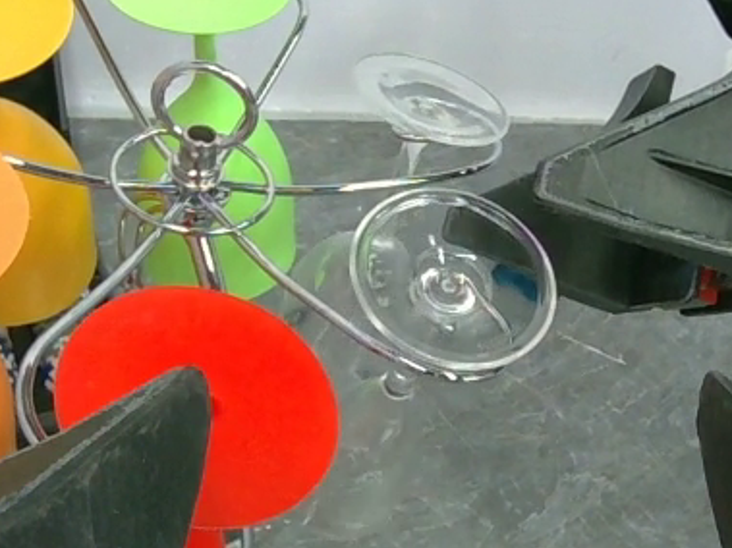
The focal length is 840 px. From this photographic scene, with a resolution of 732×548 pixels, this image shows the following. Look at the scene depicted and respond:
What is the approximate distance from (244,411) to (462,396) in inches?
18.22

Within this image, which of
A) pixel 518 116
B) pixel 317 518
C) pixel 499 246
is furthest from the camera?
pixel 518 116

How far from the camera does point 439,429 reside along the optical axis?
0.65 metres

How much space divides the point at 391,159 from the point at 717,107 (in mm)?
630

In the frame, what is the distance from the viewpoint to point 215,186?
302 mm

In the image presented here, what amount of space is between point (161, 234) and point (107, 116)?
1.760ft

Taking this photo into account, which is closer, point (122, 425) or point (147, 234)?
point (122, 425)

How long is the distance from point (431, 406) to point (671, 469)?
0.22 metres

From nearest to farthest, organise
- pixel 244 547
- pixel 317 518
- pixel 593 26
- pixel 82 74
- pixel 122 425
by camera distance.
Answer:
1. pixel 122 425
2. pixel 244 547
3. pixel 317 518
4. pixel 82 74
5. pixel 593 26

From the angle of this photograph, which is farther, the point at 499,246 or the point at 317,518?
the point at 317,518

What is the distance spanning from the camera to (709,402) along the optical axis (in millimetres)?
135

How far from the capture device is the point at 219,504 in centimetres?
21.6

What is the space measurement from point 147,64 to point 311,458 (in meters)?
0.64

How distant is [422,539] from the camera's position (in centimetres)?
58.7

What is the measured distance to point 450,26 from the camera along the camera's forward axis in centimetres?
86.2

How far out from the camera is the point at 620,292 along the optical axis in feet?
0.99

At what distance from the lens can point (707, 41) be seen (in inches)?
38.81

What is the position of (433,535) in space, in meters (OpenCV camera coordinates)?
(0.049, 0.187, 0.590)

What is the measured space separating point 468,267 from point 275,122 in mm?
585

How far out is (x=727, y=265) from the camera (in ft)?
0.73

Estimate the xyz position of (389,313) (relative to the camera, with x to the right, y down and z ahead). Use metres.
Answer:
(0.008, 0.013, 0.269)

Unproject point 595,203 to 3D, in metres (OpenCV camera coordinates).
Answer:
(0.062, -0.019, 0.219)

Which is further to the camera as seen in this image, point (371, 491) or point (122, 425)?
point (371, 491)
